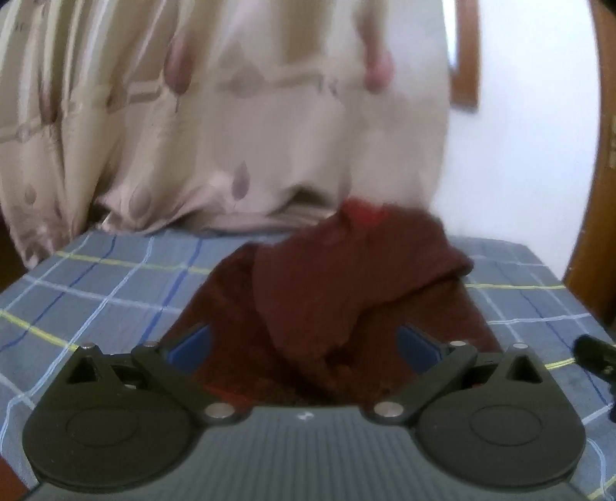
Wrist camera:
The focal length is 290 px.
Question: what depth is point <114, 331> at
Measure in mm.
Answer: 358 millimetres

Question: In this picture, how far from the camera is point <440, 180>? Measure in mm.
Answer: 587 millimetres

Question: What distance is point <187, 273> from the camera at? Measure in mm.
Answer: 533 millimetres

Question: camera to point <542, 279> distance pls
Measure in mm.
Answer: 522 millimetres

